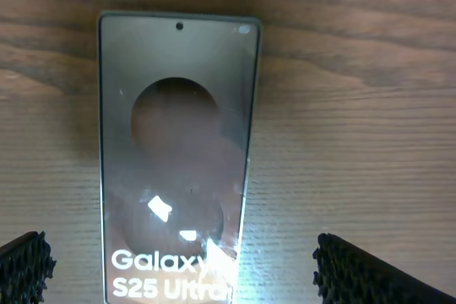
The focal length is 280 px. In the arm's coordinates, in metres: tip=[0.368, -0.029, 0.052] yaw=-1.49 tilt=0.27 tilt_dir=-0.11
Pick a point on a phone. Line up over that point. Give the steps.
Phone: at (179, 58)
Spot straight below the gripper: (181, 198)
Offset right in the image ≈ 0.000 m
Offset up in the image ≈ 0.070 m
Image right, in the arm's axes = (cos(yaw), sin(yaw)) = (cos(-1.49), sin(-1.49)) = (0.081, -0.997)
Image up, in the arm's axes = (-sin(yaw), cos(yaw)) = (0.997, 0.081)
Move = offset right × image right + offset up × image up = 0.000 × (0.081, -0.997) + 0.070 × (0.997, 0.081) = (0.070, 0.006) m
Target = tip + move = (0.368, -0.029) + (0.070, 0.006) = (0.438, -0.023) m
Distance to move = √(0.070² + 0.006²) = 0.070 m
Lined up before the move (within 0.02 m)? 0.070 ≥ 0.02, so no
